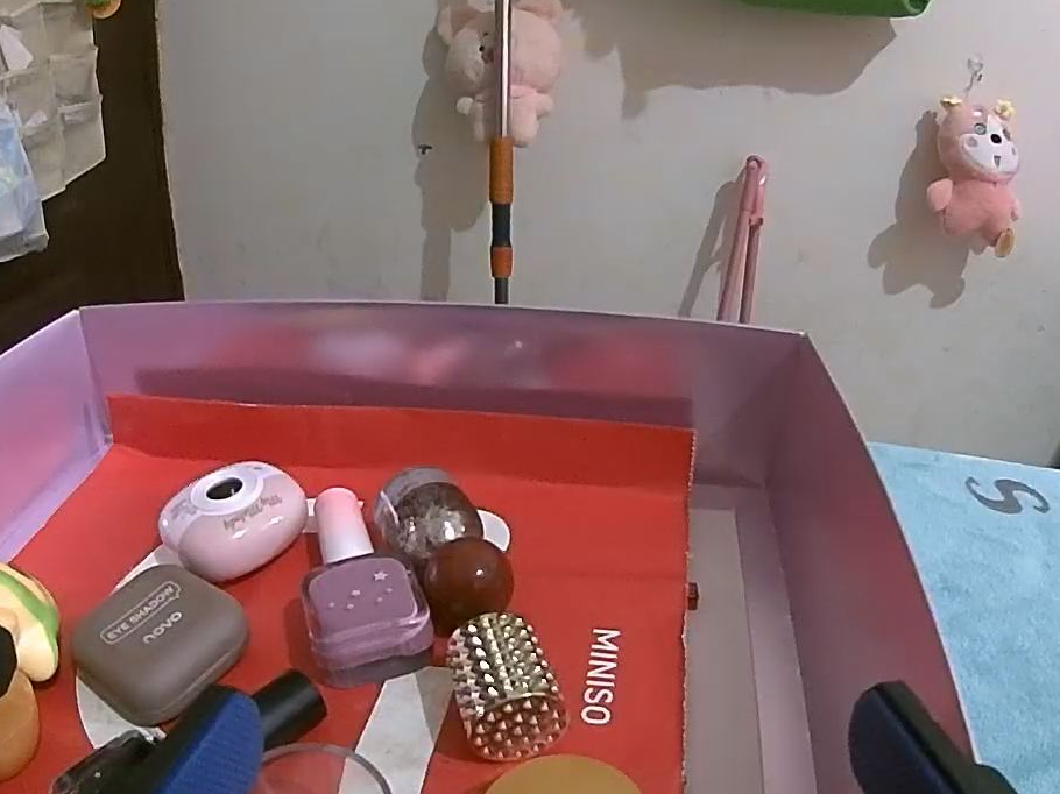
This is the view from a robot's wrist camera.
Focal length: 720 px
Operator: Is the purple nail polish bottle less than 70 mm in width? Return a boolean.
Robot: true
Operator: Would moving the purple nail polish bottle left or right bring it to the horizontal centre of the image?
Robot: right
